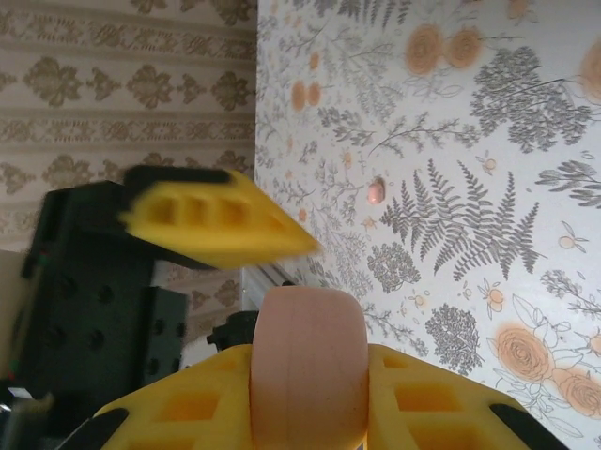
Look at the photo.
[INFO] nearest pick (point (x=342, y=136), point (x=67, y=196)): point (x=67, y=196)
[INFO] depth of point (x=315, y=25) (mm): 439
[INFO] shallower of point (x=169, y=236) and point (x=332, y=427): point (x=332, y=427)
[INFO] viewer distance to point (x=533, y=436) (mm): 54
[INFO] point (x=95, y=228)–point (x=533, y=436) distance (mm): 132
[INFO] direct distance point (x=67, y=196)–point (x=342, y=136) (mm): 329
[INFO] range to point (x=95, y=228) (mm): 126
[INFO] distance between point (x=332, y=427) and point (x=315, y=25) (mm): 461
